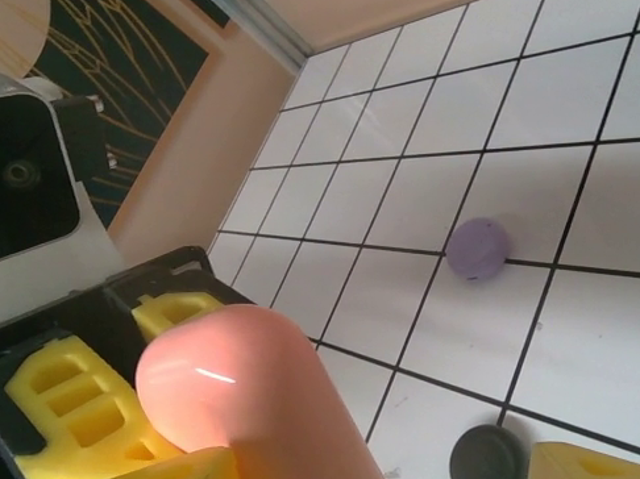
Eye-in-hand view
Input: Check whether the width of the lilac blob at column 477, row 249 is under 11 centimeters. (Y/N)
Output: Y.
